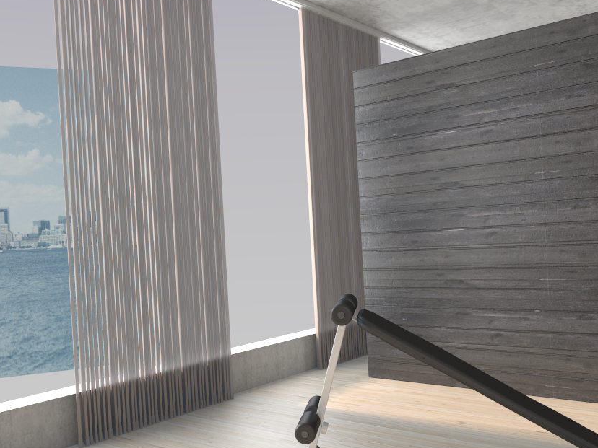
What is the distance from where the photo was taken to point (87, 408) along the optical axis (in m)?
3.24

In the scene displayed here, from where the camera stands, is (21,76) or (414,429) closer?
(414,429)

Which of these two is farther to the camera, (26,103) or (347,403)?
(26,103)

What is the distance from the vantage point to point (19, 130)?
3065cm

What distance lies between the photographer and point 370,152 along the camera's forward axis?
4.42m

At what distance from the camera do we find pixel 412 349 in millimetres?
2404

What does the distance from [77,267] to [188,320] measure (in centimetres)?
81

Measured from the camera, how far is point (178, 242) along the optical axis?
3.78m

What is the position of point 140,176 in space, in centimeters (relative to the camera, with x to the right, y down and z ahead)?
(-89, -27, 359)

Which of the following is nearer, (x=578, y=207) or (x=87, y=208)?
(x=87, y=208)

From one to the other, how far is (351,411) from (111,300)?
147cm

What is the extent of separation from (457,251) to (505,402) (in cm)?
176

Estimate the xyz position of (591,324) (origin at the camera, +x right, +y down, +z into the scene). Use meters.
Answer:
(1.62, 0.56, 3.54)

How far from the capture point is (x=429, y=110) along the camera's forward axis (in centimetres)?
414

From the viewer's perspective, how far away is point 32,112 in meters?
30.9

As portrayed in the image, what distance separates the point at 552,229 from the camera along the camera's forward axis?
366cm

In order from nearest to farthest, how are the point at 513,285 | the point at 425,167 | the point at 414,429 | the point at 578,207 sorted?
the point at 414,429
the point at 578,207
the point at 513,285
the point at 425,167

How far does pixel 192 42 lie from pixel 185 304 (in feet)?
5.27

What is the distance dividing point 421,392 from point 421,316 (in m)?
0.50

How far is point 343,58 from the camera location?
5.25 m

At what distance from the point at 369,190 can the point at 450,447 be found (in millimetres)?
1971

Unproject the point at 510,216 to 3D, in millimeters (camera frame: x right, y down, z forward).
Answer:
(1258, -47, 3818)

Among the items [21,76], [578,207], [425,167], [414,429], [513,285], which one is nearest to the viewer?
[414,429]
